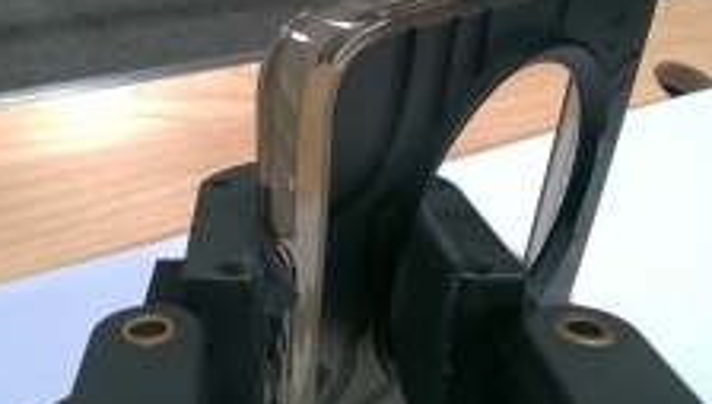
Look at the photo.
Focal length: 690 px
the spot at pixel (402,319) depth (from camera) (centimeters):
9.2
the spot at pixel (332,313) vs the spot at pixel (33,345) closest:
spot at pixel (332,313)
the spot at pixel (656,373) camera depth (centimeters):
7.1
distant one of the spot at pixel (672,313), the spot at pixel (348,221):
spot at pixel (672,313)
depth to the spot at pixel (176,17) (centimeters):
143.0
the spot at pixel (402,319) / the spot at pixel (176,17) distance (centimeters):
145.0
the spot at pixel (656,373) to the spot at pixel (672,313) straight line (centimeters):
25.6
